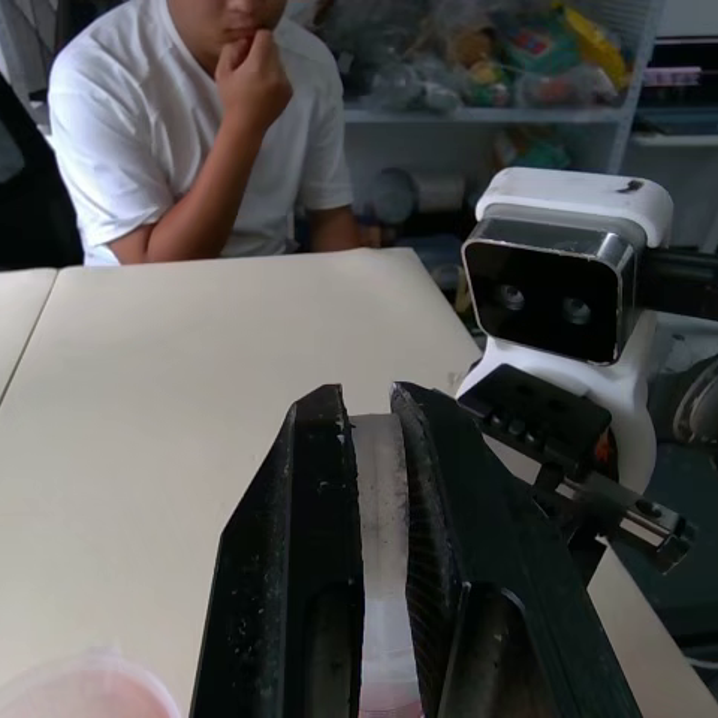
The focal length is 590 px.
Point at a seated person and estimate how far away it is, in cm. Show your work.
Position in the image: (198, 133)
Edges: (53, 137), (343, 119)
Span in the image = √((343 - 53)² + (137 - 119)²) = 291 px
Physical span ≈ 43.9 cm
Depth = focal length × physical span / span in the image = 590 × 43.9 / 291 = 89.0 cm
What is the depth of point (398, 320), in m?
0.54
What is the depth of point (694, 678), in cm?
26.8
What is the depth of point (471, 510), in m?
0.07
